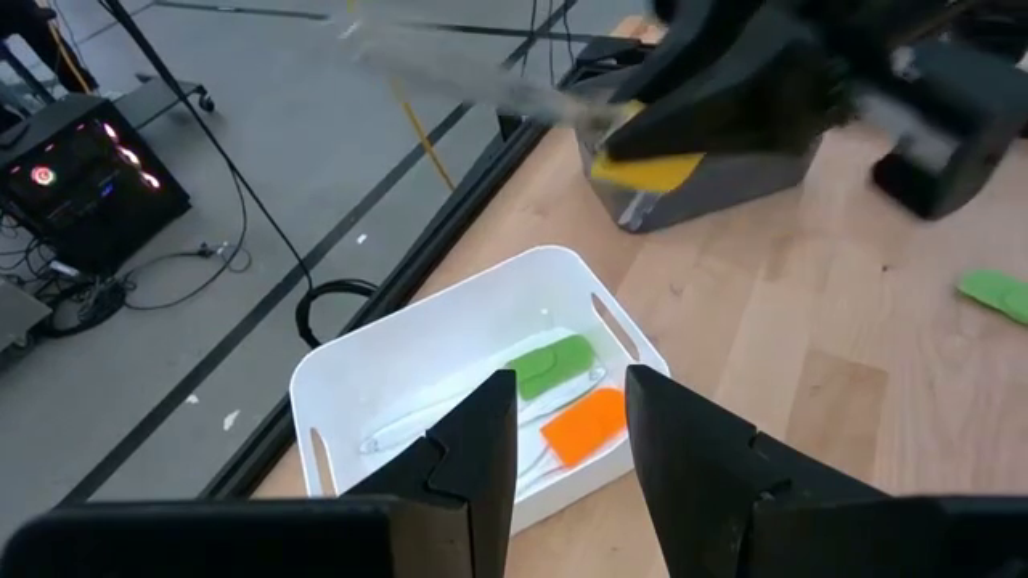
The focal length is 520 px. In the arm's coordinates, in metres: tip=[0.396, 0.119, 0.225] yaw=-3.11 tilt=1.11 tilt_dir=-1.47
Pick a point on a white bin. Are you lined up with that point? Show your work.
White bin: at (420, 358)
Where the gripper would land if lowered straight down: below the picture
Error right in the picture: about -0.107 m
Error up in the picture: about 0.153 m
Picture right, in the arm's axes = (cos(yaw), sin(yaw)) = (cos(-3.11), sin(-3.11)) = (-1.000, -0.032)
Picture up, in the arm's axes = (-sin(yaw), cos(yaw)) = (0.032, -1.000)
Move = error right * picture right + error up * picture up = -0.107 * (-1.000, -0.032) + 0.153 * (0.032, -1.000) = (0.112, -0.150) m
Target = tip + move = (0.396, 0.119) + (0.112, -0.150) = (0.508, -0.031) m
Length of the move = sqrt(0.112^2 + (-0.150)^2) = 0.187 m
Lined up (within 0.02 m)? 0.187 >= 0.02, so no
